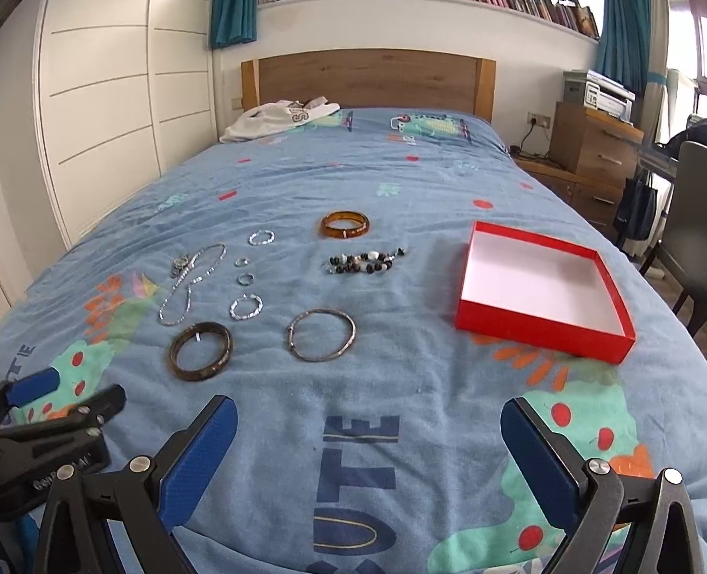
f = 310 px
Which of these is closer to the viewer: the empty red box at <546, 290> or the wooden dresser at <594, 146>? empty red box
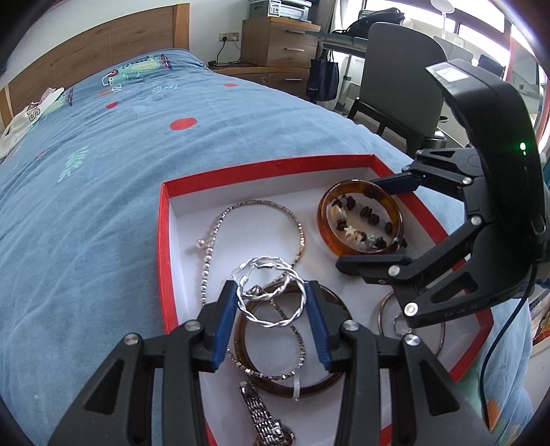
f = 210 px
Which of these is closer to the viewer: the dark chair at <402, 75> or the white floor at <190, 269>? white floor
